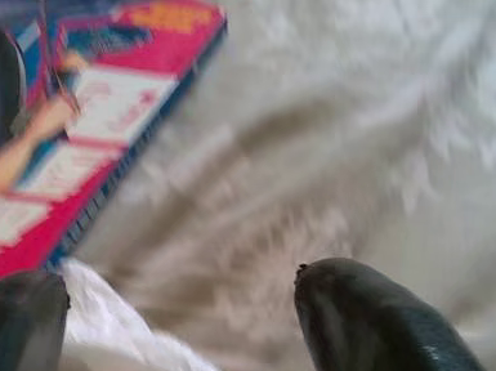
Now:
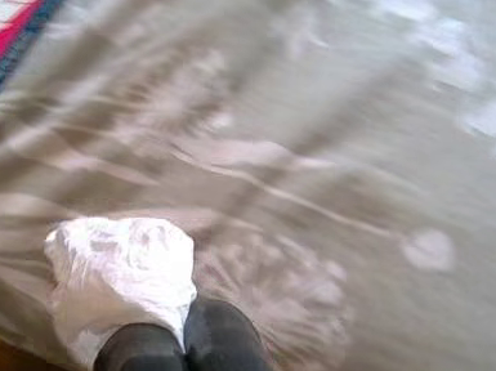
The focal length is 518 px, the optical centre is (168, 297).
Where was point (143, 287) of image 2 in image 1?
moved
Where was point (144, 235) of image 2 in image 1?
moved
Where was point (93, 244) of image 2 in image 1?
moved
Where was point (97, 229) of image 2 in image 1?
moved
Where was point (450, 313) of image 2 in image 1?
out of view
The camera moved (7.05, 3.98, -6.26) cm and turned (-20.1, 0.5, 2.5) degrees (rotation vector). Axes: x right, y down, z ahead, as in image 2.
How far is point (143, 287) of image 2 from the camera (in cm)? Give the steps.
In image 1: it moved, so can't triangulate
Depth by eye ~ 9.2 cm
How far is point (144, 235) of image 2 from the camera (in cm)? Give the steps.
In image 1: it moved, so can't triangulate
Depth by eye ~ 10.3 cm
